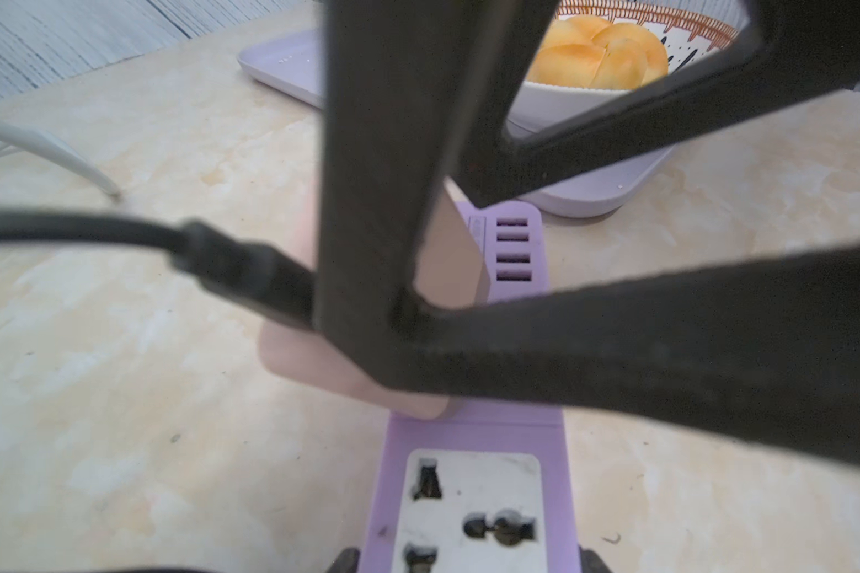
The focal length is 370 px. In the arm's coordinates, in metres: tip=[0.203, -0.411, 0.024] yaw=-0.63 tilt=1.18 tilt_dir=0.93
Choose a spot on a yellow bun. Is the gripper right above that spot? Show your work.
Yellow bun: at (566, 65)
Where the gripper would land: (449, 548)
Offset right in the picture ≈ 0.076 m
Offset up in the picture ≈ 0.254 m
Picture right, in the arm's axes = (cos(yaw), sin(yaw)) = (cos(-0.63), sin(-0.63)) = (0.808, -0.589)
Picture up, in the arm's axes = (-sin(yaw), cos(yaw)) = (0.589, 0.808)
Move = offset right * picture right + offset up * picture up = 0.076 * (0.808, -0.589) + 0.254 * (0.589, 0.808) = (0.211, 0.160) m
Target = tip + move = (0.203, -0.411) + (0.211, 0.160) = (0.414, -0.251) m
Distance to move = sqrt(0.211^2 + 0.160^2) = 0.265 m
Lined up (within 0.02 m)? 0.265 >= 0.02, so no
